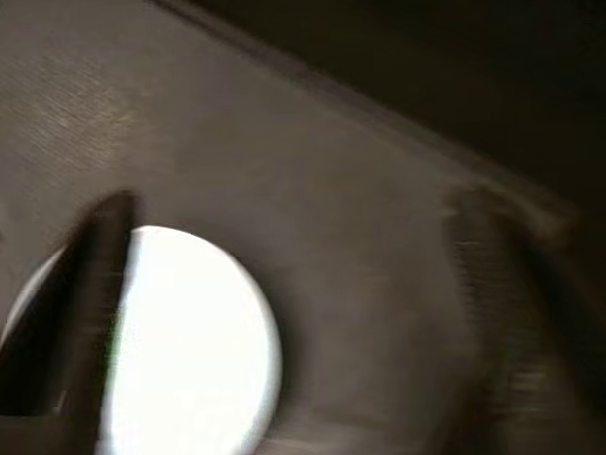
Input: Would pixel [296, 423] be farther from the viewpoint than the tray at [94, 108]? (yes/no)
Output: No.
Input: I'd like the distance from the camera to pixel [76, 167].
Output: I'd estimate 363 mm.
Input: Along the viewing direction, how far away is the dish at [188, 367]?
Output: Roughly 320 mm from the viewpoint.
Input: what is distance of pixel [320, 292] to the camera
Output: 334 mm from the camera.
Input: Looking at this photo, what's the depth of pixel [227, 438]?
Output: Its depth is about 306 mm.
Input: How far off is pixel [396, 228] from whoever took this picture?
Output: 340 mm.
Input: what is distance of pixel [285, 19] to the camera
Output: Approximately 389 mm.
